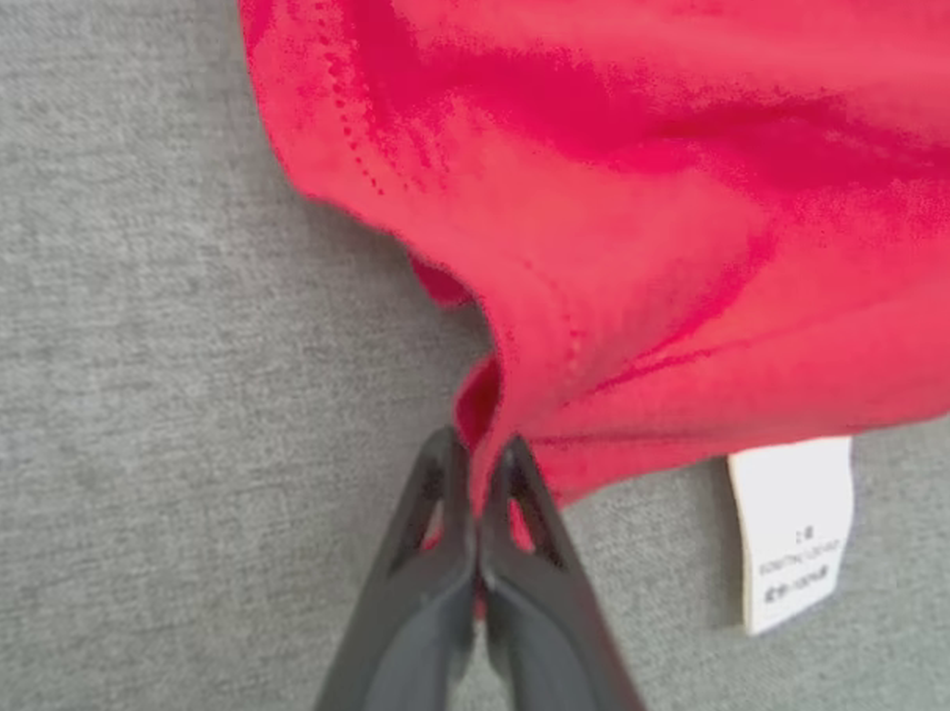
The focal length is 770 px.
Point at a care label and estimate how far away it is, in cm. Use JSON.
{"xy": [790, 531], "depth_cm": 13.6}
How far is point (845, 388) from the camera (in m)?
0.135
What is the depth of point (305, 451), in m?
0.116
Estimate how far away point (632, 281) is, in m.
0.115
